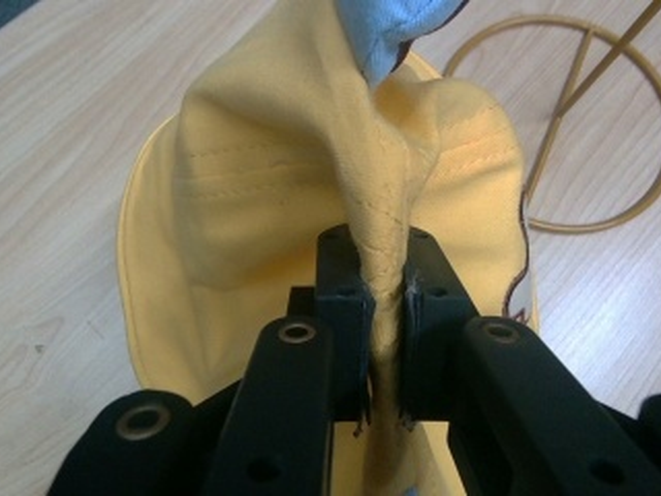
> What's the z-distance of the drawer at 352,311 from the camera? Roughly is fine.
I'd need a view that shows the drawer, and this one doesn't.
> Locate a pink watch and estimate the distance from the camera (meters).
No pink watch in view, so I can't say.
> How far does the worktop at 5,207 lie from the point of view of this shot? Roughly is fine.
Around 0.29 meters.
> Please compute the straight-line distance between pixel 540,234 and pixel 48,108. Roughly is fine.
About 0.34 meters, straight-line.
